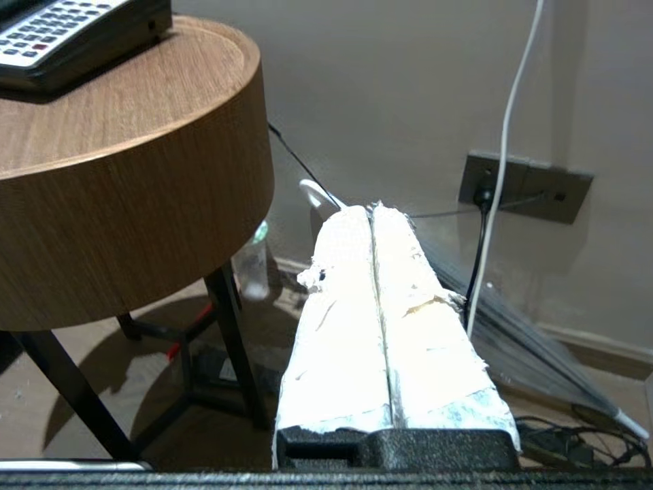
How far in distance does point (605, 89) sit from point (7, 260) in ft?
2.030

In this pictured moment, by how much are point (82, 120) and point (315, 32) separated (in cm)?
35.7

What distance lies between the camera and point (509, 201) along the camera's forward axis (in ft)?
2.110

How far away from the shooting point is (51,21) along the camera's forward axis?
1.384ft

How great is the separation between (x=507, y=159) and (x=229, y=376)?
60.6 centimetres

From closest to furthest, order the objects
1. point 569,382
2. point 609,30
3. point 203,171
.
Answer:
1. point 203,171
2. point 609,30
3. point 569,382

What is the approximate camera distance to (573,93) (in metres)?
0.519

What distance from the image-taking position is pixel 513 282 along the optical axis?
30.34 inches

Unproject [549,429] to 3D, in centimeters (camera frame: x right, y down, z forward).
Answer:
(37.3, 30.9, 72.3)

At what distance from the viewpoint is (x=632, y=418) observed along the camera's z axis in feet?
2.409

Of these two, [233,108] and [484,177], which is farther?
[484,177]

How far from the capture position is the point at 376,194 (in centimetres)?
75.6

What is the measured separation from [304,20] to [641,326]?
2.386ft

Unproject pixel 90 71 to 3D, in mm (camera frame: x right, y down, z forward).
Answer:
(-222, -164, 414)

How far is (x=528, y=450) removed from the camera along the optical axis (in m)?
0.703

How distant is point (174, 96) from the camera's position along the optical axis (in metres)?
0.368

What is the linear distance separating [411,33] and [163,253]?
0.404 m

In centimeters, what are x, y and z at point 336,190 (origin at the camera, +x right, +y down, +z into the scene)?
(1.8, -9.6, 78.0)

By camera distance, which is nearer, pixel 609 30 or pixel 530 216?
pixel 609 30

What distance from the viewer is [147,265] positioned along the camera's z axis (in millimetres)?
372

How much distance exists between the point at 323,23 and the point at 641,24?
0.363 meters

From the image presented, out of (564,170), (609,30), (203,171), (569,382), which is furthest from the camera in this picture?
(569,382)

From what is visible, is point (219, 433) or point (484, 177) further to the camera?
point (219, 433)
